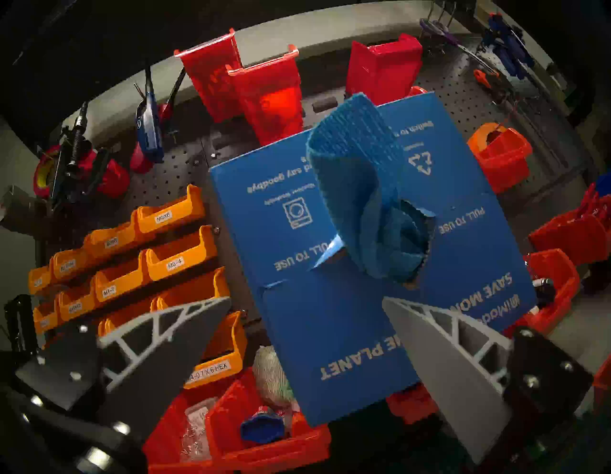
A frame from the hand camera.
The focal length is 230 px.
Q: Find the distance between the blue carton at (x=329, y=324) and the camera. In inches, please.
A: 5.4 in
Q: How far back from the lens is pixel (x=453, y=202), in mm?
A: 148 mm
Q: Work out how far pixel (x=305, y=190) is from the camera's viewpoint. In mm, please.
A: 150 mm
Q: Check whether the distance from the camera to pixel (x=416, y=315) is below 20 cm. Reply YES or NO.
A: YES
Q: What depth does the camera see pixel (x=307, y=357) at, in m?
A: 0.134 m
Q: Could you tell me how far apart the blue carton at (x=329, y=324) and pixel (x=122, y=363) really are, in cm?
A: 10.5 cm
